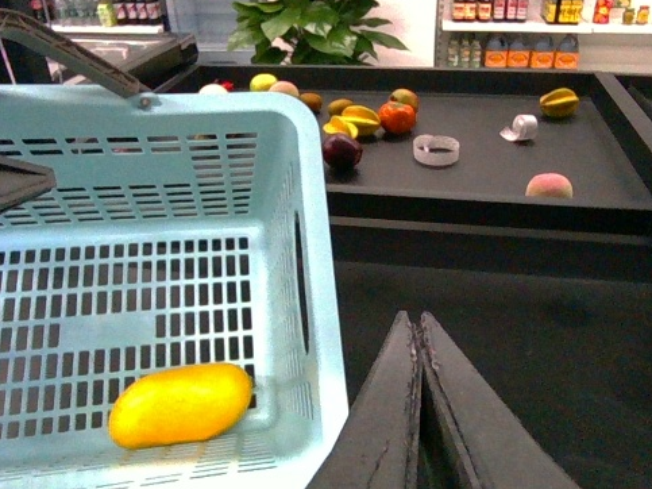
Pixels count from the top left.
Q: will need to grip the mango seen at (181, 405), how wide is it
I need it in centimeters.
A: Roughly 6.2 centimeters.
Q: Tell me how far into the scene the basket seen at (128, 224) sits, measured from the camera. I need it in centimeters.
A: Roughly 53.7 centimeters.
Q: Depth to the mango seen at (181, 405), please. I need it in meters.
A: Roughly 0.448 meters.
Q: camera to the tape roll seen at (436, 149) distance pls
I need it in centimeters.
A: Roughly 116.3 centimeters.
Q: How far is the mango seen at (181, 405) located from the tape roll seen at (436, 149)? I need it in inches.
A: Roughly 32.8 inches.
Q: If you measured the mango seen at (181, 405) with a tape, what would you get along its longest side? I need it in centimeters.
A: Roughly 12.1 centimeters.
